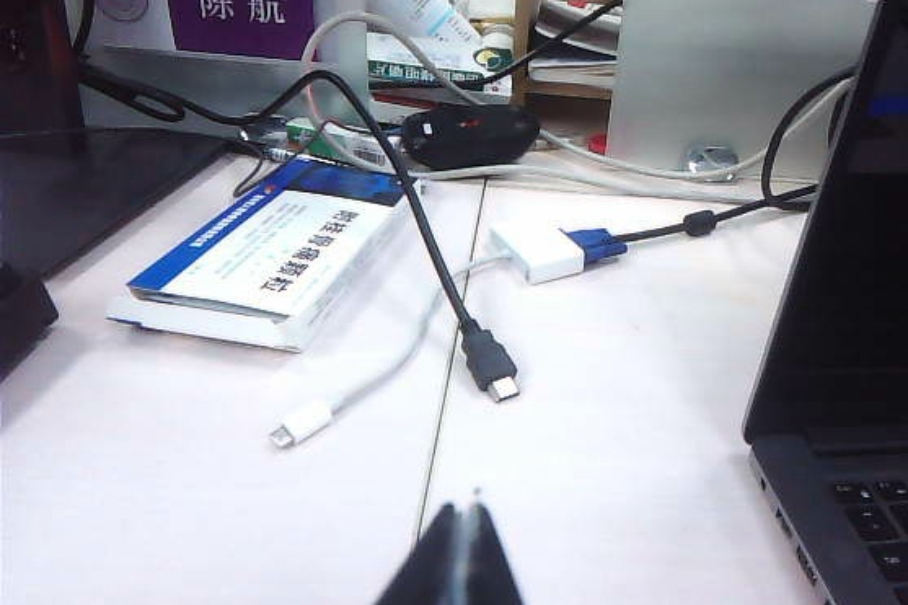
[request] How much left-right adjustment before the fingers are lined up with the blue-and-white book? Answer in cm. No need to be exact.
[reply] Measured left/right from the fingertips, the blue-and-white book sits 14 cm to the left.
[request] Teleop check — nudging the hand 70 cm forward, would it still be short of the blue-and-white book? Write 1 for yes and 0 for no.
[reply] 0
